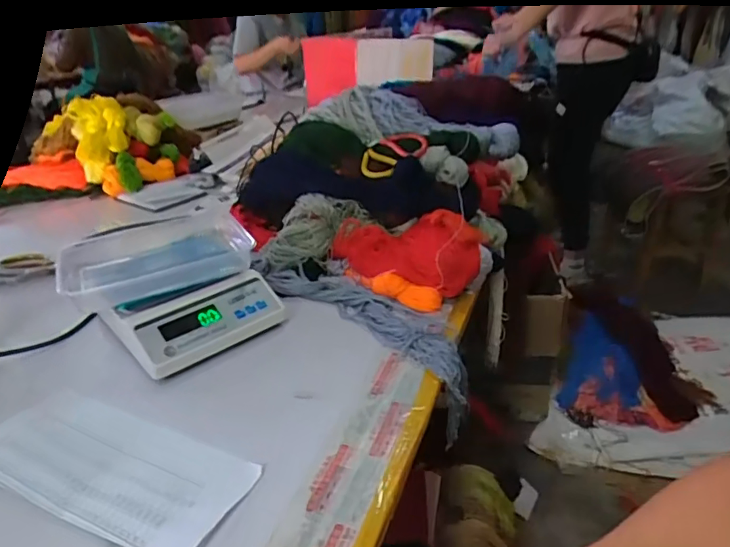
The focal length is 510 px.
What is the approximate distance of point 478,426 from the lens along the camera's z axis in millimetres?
979

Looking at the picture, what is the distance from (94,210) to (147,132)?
23.9 centimetres

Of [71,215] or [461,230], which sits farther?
[71,215]

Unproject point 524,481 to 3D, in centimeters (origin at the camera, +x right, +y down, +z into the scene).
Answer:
(35.9, 46.6, 113.8)

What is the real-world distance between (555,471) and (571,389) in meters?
0.246

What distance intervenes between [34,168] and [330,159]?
0.902 m

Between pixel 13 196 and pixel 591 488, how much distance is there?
1.486m

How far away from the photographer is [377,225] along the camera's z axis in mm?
790

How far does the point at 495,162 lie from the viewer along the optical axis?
845mm

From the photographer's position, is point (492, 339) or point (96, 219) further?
point (96, 219)

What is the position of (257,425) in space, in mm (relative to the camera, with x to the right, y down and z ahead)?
(-113, 161, 535)

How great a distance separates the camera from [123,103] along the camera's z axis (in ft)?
4.294

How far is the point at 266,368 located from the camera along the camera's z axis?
61.3 cm

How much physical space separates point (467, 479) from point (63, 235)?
107.4cm

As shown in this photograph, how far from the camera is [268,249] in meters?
0.841

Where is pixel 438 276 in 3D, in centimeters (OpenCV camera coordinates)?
(10.3, 0.4, 70.7)

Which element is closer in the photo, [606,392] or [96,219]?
[96,219]

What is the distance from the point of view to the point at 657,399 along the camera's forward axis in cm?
128.6

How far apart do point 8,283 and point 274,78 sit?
1783 mm

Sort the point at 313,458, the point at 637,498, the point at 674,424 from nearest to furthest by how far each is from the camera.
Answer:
the point at 313,458 < the point at 637,498 < the point at 674,424

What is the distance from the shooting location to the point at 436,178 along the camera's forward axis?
2.624ft

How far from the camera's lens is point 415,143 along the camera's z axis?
2.766ft

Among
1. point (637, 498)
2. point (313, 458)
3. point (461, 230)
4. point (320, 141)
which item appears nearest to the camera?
point (313, 458)
